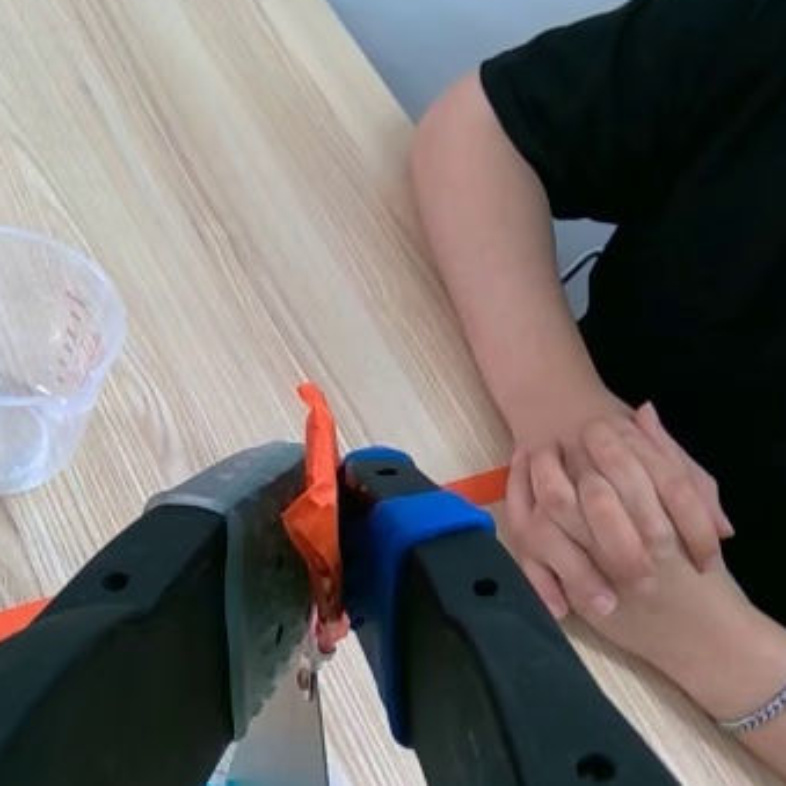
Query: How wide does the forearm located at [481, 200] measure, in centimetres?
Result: Approx. 7.7 centimeters.
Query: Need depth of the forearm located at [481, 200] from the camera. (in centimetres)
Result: Approx. 60.3 centimeters.
